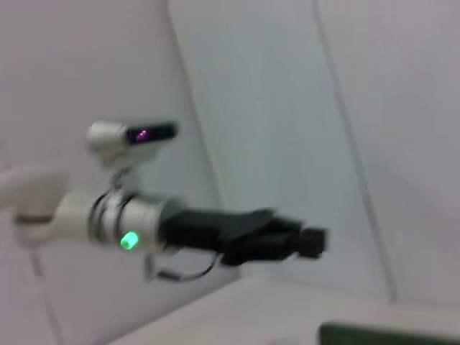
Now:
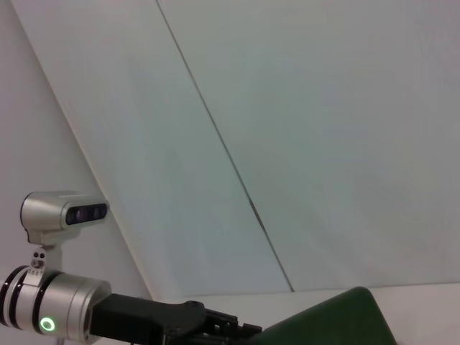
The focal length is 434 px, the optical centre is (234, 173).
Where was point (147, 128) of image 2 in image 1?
[268, 107]
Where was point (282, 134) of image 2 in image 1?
[419, 135]
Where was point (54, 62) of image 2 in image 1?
[186, 32]
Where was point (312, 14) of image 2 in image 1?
out of view
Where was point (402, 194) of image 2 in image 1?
out of view
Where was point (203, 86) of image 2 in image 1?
[336, 73]
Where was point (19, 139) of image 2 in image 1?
[146, 102]
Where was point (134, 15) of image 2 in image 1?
out of view
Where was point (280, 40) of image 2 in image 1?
[437, 34]
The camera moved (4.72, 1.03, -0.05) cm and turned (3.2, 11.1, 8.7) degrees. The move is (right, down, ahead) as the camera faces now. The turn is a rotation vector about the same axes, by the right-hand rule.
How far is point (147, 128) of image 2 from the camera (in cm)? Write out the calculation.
Match in image 1: (268, 107)
Lens distortion: small
Without the rotation = (268, 107) rotated by (-3.2, -11.1, -8.7) degrees = (175, 133)
Disparity in x = 175 − 147 = 28 px
Pixels from centre = 175 − 234 = -59 px
Depth = (focal length × move right − pixels from centre × move ahead) / disparity = (434 × 4.72 − (-59) × (-0.05)) / 28 = (2048.48 − 2.95) / 28 = 2045.53 / 28 = 73.1 cm
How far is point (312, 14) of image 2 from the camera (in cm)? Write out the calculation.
Match in image 1: out of view, so can't triangulate
Estimated depth ≈ 48.9 cm
